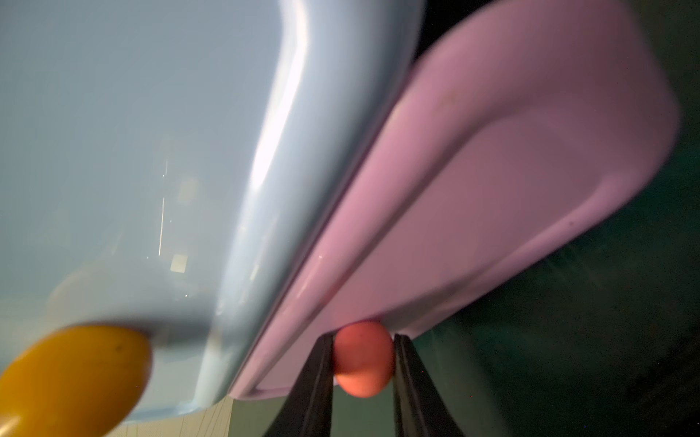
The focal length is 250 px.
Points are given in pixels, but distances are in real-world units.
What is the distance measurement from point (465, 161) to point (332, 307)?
5.8cm

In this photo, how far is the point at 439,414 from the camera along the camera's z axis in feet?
0.20

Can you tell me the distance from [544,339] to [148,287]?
4.58 inches

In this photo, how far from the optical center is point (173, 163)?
0.145 feet

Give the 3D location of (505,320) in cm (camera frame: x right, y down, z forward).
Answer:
(5.6, 3.5, 8.9)

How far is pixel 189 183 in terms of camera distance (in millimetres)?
47

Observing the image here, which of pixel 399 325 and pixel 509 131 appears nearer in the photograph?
pixel 509 131

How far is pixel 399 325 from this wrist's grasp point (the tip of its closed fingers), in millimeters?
19

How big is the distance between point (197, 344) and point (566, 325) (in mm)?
127

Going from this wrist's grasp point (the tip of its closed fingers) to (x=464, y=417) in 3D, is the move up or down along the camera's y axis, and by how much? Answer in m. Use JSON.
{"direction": "down", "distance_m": 0.020}

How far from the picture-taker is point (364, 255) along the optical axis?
64 mm

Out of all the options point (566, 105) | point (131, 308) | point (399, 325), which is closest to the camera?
point (566, 105)

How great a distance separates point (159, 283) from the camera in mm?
63

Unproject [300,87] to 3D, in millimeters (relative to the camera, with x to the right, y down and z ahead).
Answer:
(-8, -20, 40)

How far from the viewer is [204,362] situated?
10.4cm

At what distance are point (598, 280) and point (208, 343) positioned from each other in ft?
0.43

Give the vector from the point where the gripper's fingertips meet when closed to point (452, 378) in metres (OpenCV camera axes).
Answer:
(0.037, 0.011, 0.007)

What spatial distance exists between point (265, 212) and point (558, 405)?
9.6 centimetres

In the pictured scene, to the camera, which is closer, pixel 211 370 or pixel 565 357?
pixel 565 357

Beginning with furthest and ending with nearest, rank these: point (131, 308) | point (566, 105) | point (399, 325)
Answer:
point (399, 325)
point (131, 308)
point (566, 105)

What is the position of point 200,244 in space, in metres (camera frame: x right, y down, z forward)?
(-0.035, 0.006, 0.056)

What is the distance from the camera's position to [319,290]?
0.07 meters

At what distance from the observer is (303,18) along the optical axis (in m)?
0.04

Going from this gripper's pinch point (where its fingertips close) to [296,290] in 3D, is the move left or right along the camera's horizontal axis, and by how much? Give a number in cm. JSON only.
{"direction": "left", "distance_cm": 2.1}

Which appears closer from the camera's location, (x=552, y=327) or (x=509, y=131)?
(x=509, y=131)

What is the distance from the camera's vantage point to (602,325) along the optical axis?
67 millimetres
